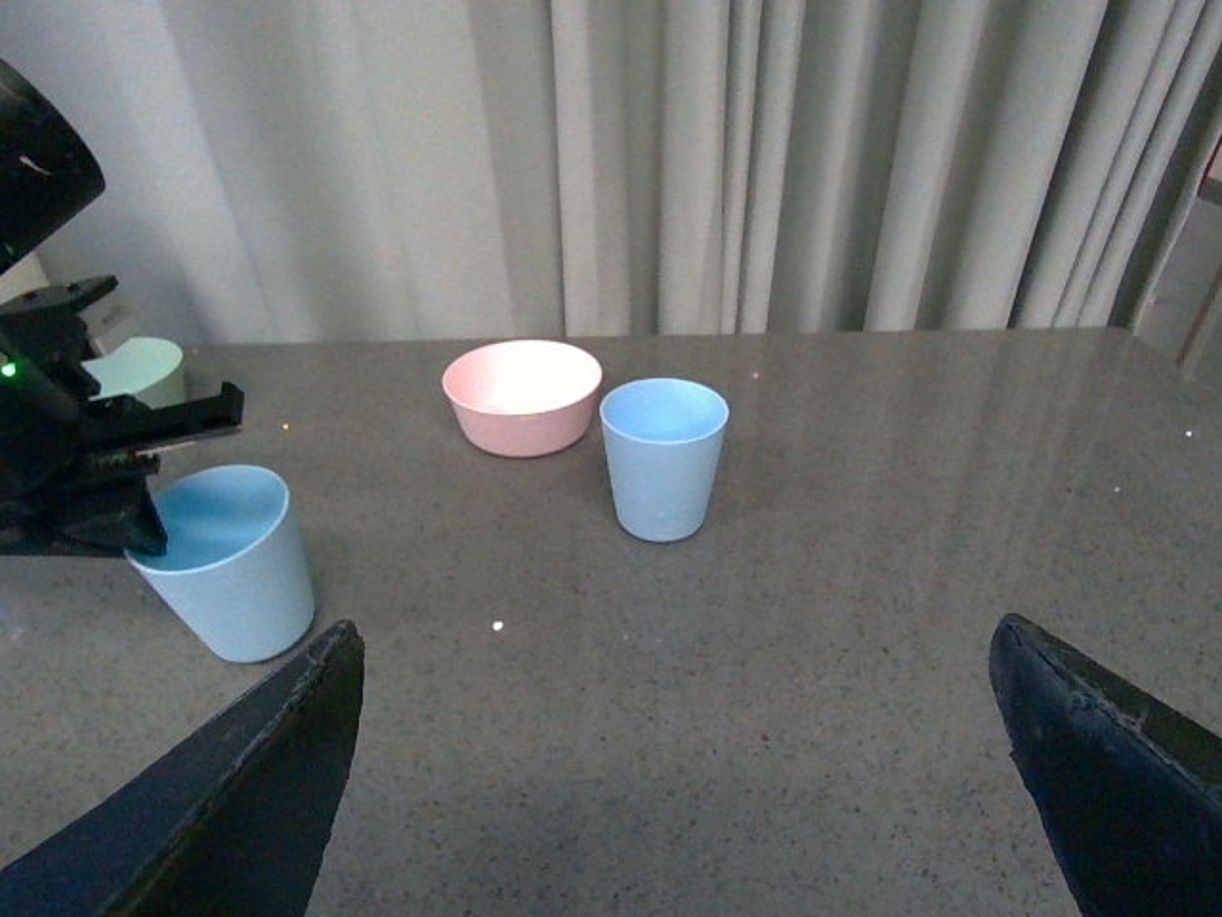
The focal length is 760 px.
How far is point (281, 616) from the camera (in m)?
0.39
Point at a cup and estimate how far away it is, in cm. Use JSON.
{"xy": [663, 425], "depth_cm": 49.3}
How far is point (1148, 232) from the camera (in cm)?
69.2
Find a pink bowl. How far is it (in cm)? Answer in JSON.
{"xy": [520, 396], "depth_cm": 62.5}
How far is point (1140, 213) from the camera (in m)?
0.66
